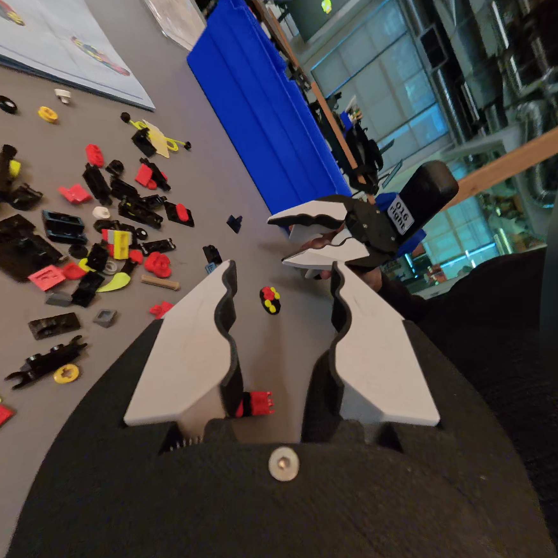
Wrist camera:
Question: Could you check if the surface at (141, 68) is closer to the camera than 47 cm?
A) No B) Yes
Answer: B) Yes

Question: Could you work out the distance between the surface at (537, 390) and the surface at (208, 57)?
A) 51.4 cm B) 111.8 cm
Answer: A) 51.4 cm

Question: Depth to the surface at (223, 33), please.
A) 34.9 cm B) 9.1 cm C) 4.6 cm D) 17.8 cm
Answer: A) 34.9 cm

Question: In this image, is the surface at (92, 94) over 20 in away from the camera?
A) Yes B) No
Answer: B) No

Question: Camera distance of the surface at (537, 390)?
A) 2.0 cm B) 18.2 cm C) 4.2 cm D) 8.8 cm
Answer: B) 18.2 cm

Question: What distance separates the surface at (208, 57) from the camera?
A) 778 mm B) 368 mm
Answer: B) 368 mm

